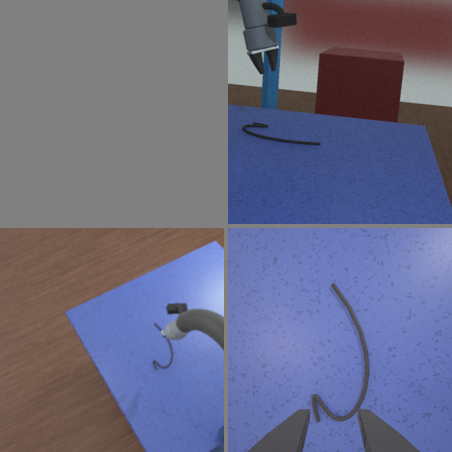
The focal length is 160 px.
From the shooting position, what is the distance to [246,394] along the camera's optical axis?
248mm

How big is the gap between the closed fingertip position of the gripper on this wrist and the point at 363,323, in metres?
0.16

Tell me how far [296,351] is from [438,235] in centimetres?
26.5

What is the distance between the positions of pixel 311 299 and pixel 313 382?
127 mm

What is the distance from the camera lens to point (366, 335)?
0.768 feet

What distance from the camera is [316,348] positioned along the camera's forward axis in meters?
0.24

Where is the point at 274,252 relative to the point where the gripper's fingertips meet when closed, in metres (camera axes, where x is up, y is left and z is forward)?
(0.186, 0.102, 0.153)

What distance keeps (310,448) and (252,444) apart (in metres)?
0.09

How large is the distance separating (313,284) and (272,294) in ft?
0.22

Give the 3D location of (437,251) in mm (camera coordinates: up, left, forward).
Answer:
(126, -138, 229)

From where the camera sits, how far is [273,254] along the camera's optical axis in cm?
25.2

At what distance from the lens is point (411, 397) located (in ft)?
0.74

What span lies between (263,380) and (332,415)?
0.393 feet

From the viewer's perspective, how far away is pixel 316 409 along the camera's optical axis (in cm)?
23.2

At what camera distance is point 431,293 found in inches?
8.97

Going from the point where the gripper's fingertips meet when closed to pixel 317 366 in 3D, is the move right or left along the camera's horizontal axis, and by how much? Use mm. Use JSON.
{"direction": "left", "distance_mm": 30}

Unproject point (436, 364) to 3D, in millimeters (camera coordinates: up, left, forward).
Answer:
(-33, -132, 224)

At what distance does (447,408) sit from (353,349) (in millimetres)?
150

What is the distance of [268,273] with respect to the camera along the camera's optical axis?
25.2 centimetres

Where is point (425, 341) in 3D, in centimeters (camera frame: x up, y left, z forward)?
(-0.2, -11.9, 22.6)

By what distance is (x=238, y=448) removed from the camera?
0.25 meters
